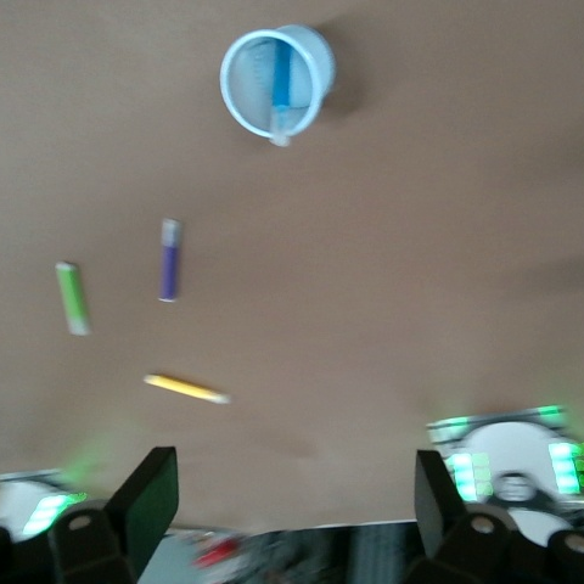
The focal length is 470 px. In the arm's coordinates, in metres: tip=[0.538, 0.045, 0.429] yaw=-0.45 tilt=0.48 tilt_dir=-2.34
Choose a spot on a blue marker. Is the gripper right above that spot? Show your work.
Blue marker: at (281, 88)
Going straight down, the gripper lands at: (380, 141)
Gap right in the picture ≈ -0.091 m
Gap up in the picture ≈ 0.066 m
Picture right, in the arm's axes = (cos(yaw), sin(yaw)) = (cos(-0.45), sin(-0.45)) = (0.900, -0.435)
Picture up, in the arm's axes = (-sin(yaw), cos(yaw)) = (0.435, 0.900)
Move = gap right · picture right + gap up · picture up = -0.091 · (0.900, -0.435) + 0.066 · (0.435, 0.900) = (-0.053, 0.099) m
Target = tip + move = (0.538, 0.045) + (-0.053, 0.099) = (0.485, 0.144) m
Length of the move = √((-0.053)² + 0.099²) = 0.112 m
Lined up (within 0.02 m)? 0.112 ≥ 0.02, so no
